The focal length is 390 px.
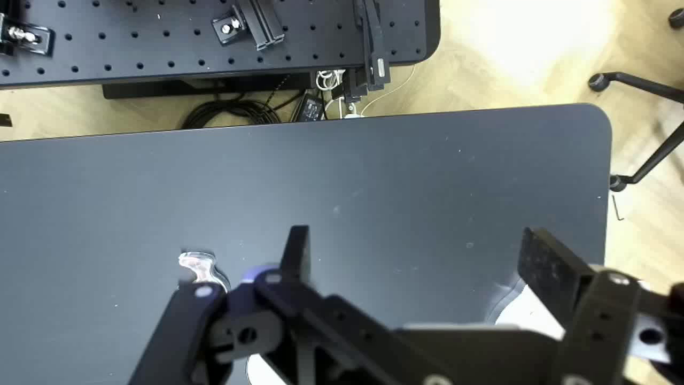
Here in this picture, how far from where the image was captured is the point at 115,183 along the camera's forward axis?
1.553 feet

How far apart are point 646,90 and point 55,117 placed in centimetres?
190.7

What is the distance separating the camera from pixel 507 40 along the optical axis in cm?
136.0

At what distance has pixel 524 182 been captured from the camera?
0.58 meters

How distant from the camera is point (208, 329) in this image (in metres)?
0.09

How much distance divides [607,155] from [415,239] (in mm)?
335

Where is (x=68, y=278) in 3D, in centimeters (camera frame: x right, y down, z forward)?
(-33.8, 10.3, 48.1)

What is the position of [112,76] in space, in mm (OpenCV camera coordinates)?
(-234, -119, 397)

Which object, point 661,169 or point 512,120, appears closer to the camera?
point 512,120

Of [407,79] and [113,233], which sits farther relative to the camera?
[407,79]

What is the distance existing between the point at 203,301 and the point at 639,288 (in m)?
0.12

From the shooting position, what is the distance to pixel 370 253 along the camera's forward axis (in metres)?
0.56

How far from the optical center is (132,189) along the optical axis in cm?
47.8

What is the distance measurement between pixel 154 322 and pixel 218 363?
47.5 cm

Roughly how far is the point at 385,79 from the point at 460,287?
34.1 cm

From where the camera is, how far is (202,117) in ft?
3.63

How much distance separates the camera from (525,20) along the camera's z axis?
136.1cm

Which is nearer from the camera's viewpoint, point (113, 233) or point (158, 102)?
point (113, 233)

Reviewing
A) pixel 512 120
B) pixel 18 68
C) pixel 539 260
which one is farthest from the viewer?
pixel 512 120

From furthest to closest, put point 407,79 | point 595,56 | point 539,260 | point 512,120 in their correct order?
1. point 595,56
2. point 407,79
3. point 512,120
4. point 539,260

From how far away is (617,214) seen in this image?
1.52 metres

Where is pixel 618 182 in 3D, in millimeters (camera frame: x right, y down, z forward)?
(1004, -43, 1437)

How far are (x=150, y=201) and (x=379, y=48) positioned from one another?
1.078 ft
